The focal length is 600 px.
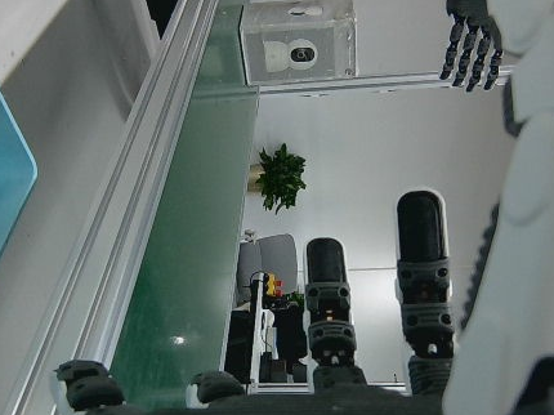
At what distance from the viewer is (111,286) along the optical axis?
1.215 feet

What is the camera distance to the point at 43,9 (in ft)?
2.510

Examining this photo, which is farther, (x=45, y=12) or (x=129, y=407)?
(x=45, y=12)

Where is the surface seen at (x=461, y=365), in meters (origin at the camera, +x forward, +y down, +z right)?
(0.087, 0.023, 0.027)

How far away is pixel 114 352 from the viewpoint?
0.345 meters

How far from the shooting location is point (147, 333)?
421 mm

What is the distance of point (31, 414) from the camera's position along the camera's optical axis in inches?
12.26

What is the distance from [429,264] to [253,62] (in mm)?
855

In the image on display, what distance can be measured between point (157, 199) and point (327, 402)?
363mm

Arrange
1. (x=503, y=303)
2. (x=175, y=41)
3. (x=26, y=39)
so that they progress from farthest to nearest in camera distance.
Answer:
(x=26, y=39) > (x=175, y=41) > (x=503, y=303)

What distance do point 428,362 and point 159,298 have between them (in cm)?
29.5

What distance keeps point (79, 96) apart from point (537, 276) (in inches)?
34.13

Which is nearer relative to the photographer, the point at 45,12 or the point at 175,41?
the point at 175,41

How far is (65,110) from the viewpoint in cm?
81.6

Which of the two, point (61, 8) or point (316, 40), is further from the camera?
point (316, 40)

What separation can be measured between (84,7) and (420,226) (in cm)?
81.3

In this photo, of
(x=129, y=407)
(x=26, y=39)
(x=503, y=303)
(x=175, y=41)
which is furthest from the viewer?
(x=26, y=39)

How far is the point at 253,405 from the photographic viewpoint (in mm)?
96

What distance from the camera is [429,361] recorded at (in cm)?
19.1

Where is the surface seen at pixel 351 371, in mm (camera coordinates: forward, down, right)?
(197, 54, 25)

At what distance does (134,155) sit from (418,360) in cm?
32.5

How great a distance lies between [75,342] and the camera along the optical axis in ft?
1.103

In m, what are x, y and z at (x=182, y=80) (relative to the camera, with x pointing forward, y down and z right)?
(0.574, -0.121, -0.090)
